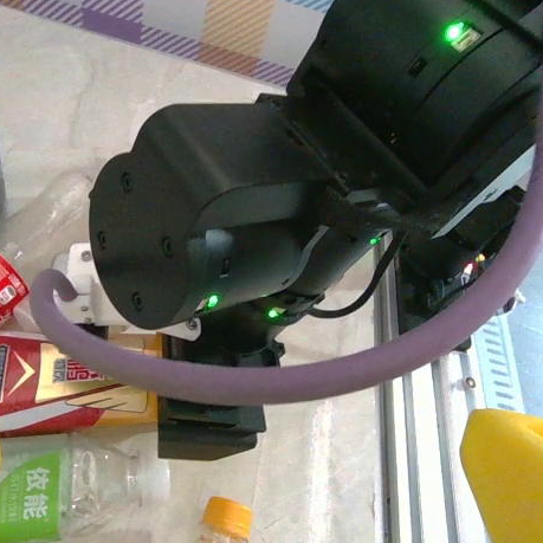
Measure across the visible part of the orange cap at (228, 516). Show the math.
True span ~ 3.0 cm
Endpoints: (205, 510), (251, 523)
Span in the image = sqrt((251 - 205)**2 + (523 - 510)**2) = 48 px
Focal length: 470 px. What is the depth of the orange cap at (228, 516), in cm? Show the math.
Depth = focal length * true span / span in the image = 470 * 3.0 / 48 = 29.4 cm
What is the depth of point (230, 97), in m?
0.59
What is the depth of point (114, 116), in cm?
52.4
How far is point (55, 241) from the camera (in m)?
0.39
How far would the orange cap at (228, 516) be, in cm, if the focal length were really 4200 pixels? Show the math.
Depth = focal length * true span / span in the image = 4200 * 3.0 / 48 = 262.5 cm
